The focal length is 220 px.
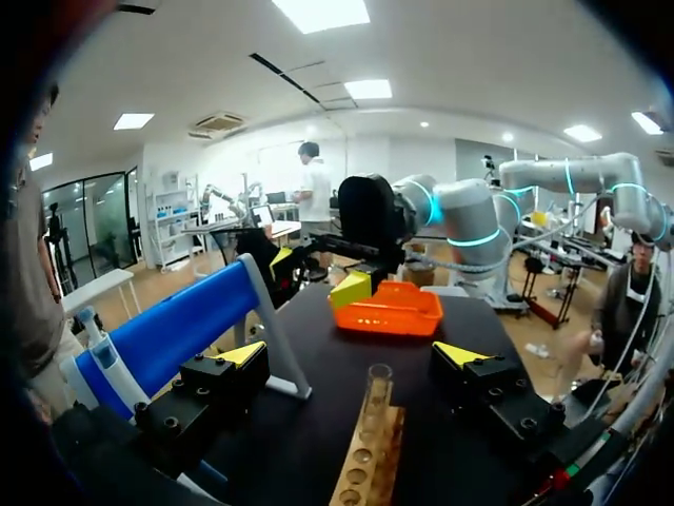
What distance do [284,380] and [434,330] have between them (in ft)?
1.325

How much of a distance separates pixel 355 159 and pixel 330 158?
62.6 cm

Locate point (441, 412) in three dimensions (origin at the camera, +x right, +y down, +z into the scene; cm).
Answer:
(17.2, 27.2, 31.7)

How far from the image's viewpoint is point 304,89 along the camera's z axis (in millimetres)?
2342

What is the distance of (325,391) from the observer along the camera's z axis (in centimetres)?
38.8

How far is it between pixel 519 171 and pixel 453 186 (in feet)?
1.251

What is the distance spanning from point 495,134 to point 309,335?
5054 millimetres

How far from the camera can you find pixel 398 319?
0.533 metres

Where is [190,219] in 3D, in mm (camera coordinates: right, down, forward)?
(-3294, -922, 3776)

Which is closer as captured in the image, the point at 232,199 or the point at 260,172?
the point at 232,199

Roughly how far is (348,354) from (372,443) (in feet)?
0.943

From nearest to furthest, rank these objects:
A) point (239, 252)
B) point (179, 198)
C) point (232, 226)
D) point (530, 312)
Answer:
point (239, 252) → point (530, 312) → point (232, 226) → point (179, 198)

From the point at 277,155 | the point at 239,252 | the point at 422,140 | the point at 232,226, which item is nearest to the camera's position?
the point at 239,252

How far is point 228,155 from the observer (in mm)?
4677

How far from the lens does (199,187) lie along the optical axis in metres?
4.015

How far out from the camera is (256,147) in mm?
4997

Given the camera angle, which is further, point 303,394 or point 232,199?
point 232,199

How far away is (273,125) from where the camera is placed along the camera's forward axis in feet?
11.595

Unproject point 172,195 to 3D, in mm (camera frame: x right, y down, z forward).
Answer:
(-3500, -1364, 3295)

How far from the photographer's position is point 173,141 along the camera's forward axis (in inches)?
120.83

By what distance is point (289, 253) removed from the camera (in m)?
0.262

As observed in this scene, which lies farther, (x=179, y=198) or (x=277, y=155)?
(x=277, y=155)

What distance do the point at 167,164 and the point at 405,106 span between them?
15.242 feet
